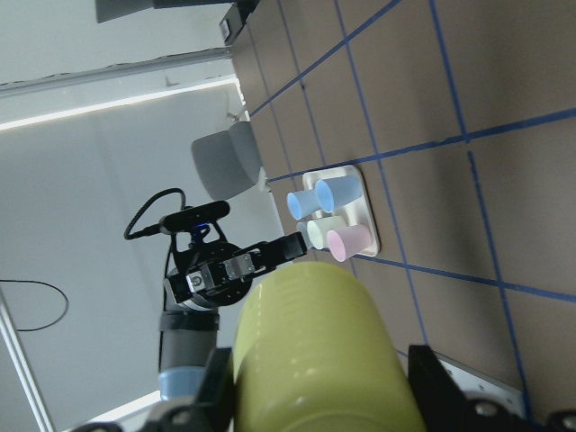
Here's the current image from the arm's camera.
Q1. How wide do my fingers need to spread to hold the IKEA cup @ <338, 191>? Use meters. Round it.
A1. 0.06 meters

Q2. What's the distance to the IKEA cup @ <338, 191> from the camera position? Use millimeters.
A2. 920 millimeters

